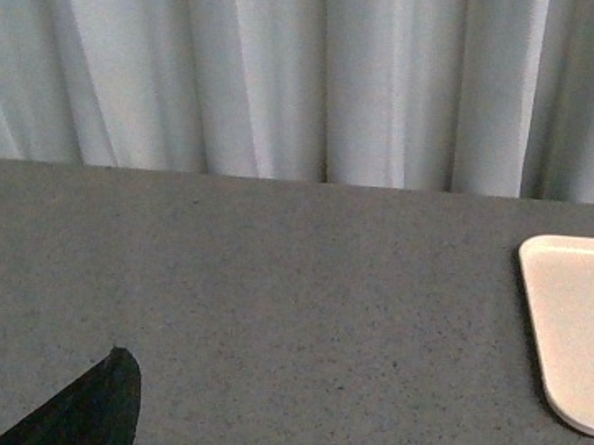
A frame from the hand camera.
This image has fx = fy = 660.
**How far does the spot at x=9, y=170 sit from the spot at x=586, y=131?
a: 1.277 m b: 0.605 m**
b

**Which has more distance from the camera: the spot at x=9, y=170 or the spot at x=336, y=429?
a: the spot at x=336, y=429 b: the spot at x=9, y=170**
b

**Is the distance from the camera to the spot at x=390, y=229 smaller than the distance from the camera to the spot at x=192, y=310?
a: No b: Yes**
a

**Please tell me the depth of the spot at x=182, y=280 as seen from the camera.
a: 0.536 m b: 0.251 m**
a

